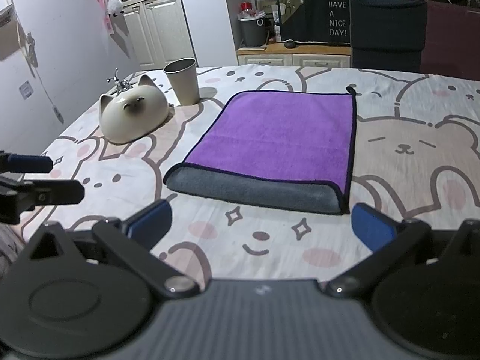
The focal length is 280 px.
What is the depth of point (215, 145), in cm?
54.1
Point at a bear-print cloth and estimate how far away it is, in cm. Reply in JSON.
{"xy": [442, 154], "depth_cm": 43.4}
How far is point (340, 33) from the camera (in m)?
2.107
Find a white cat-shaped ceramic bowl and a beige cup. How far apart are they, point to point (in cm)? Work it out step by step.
White cat-shaped ceramic bowl: at (131, 114), depth ~ 58.0 cm
Beige cup: at (182, 75), depth ~ 63.3 cm
Difference in the image plane ~ 14.1 cm
Depth difference = 63.3 - 58.0 = 5.3 cm
Distance = sqrt(difference in the image plane**2 + depth difference**2) = sqrt(14.1**2 + 5.3**2) = 15.1 cm
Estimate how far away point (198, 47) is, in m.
2.490
